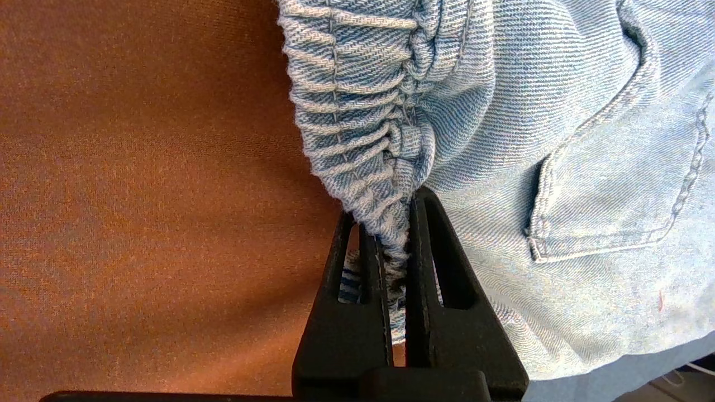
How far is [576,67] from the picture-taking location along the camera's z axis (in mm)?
128

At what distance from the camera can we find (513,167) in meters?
0.144

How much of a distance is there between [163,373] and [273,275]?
55 millimetres

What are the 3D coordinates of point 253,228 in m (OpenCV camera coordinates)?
(-0.038, 0.008, 0.133)

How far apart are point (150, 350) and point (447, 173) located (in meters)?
0.129

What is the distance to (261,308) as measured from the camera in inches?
5.74

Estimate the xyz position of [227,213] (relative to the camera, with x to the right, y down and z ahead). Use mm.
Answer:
(-46, 2, 127)

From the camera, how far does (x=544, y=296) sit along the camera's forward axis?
0.187 metres

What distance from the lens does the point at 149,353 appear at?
133 millimetres

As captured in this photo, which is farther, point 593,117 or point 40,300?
point 593,117

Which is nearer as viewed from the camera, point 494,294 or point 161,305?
point 161,305

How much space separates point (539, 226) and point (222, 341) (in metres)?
0.148

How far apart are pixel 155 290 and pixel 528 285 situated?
0.544ft

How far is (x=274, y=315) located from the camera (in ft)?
0.490

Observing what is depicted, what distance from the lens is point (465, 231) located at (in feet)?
0.517

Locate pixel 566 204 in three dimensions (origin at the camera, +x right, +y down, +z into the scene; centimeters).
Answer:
(10.0, -0.1, 17.3)

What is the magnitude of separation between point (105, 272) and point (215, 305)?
0.038m

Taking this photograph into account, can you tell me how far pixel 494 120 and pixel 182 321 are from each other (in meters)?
0.135

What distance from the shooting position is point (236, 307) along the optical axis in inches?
5.56

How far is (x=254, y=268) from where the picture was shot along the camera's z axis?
139 millimetres
